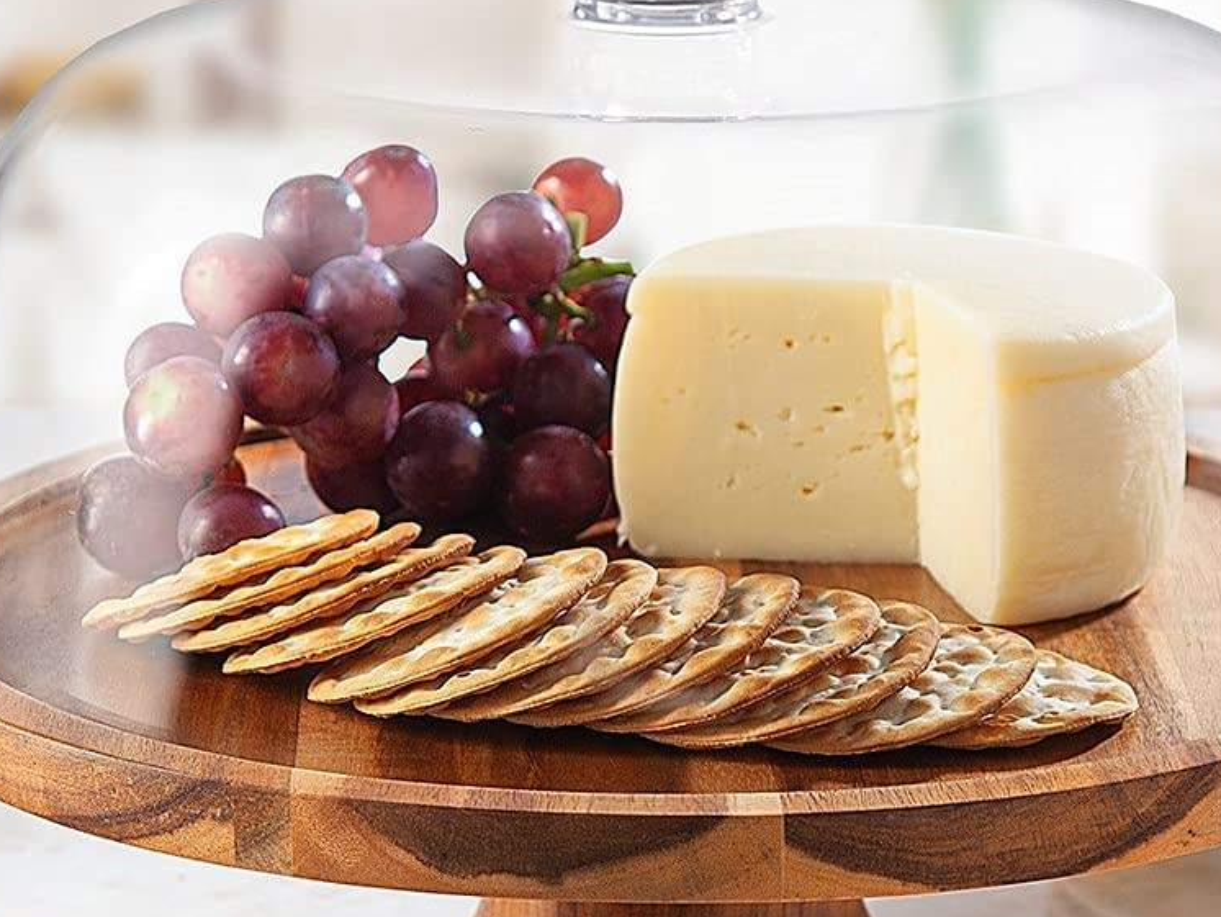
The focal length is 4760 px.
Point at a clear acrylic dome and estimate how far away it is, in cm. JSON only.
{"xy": [689, 169], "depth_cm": 97.3}
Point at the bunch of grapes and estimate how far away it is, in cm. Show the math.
Position in the image: (337, 385)
Endpoints: (87, 472), (630, 280)
Apparent span = √((630 − 87)² + (472 − 280)²) = 576 px
True span ≈ 11.5 cm
Depth = focal length × true span / apparent span = 4760 × 11.5 / 576 = 95.0 cm
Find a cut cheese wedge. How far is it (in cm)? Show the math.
Position in the image: (907, 410)
Endpoints: (616, 379), (1182, 442)
Apparent span = √((1182 − 616)² + (442 − 379)²) = 569 px
True span ≈ 11.5 cm
Depth = focal length × true span / apparent span = 4760 × 11.5 / 569 = 96.2 cm
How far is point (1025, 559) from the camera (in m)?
0.929
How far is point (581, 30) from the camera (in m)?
0.977
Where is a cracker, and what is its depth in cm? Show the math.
Position in the image: (274, 587)
Endpoints: (121, 641), (416, 534)
Apparent span = √((416 − 121)² + (641 − 534)²) = 314 px
True span ≈ 5.9 cm
Depth = focal length × true span / apparent span = 4760 × 5.9 / 314 = 89.4 cm
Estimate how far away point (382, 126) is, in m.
0.969
